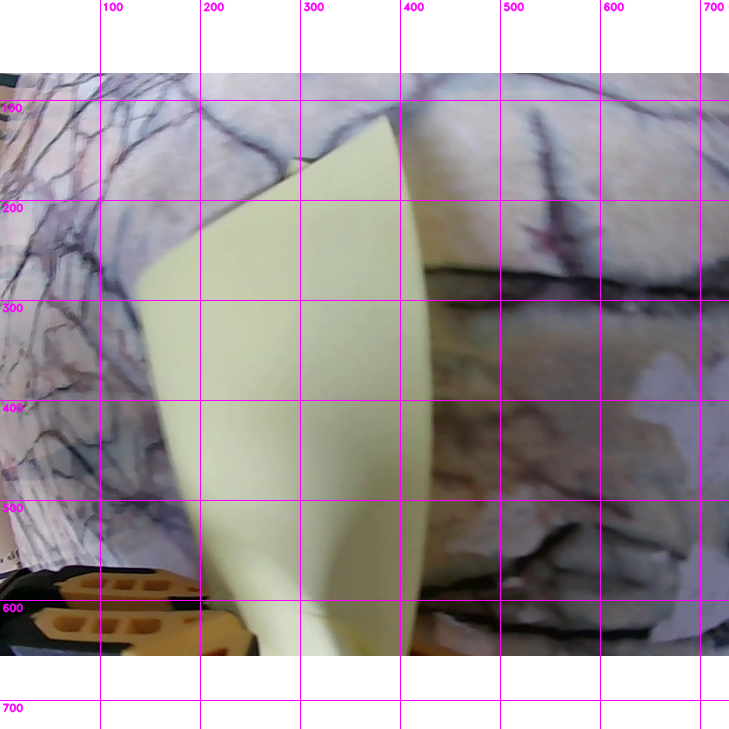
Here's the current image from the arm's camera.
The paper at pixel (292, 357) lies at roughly 112 mm from the camera.
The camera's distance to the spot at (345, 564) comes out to 106 mm.
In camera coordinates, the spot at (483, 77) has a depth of 78 mm.
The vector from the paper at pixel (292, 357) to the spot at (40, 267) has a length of 236 mm.
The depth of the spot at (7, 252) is 315 mm.
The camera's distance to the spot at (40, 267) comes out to 240 mm.
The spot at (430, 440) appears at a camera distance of 92 mm.
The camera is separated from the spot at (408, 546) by 96 mm.
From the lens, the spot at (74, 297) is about 201 mm away.
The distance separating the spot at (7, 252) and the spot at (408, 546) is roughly 419 mm.
